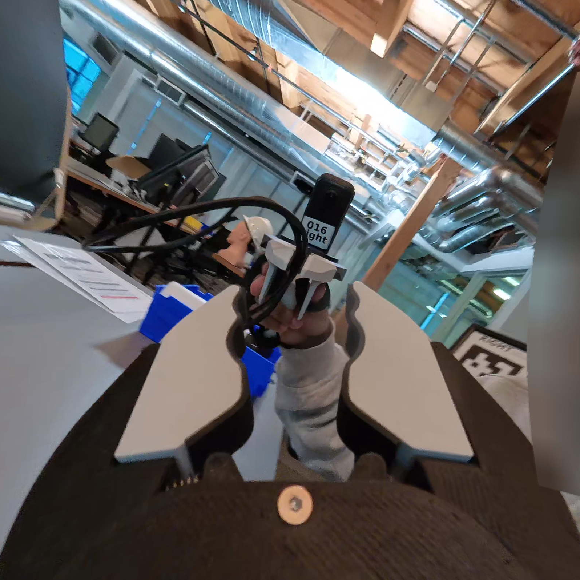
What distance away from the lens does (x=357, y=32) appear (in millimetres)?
3084

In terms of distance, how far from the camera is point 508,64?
253.3 cm

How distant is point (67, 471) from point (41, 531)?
0.01 m

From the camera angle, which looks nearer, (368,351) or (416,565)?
(416,565)

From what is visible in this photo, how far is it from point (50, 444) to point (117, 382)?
0.31 metres

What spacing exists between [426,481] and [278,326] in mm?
260

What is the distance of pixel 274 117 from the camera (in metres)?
4.93

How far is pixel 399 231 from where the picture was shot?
10.027 feet

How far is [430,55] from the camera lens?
9.520 feet

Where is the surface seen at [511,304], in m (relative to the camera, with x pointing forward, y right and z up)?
(2.838, 2.234, -0.161)

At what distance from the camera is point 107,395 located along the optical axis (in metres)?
0.07

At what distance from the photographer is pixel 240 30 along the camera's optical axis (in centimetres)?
444.5

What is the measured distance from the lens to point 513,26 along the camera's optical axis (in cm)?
228.2

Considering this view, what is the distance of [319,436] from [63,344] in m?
0.39

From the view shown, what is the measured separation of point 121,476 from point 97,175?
3.41 metres

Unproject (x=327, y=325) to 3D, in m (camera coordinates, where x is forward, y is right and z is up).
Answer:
(0.357, 0.049, -0.046)

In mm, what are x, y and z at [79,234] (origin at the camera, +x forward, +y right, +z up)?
(3453, -2364, 608)

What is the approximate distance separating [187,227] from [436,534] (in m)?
4.21

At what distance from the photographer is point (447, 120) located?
2.56 meters
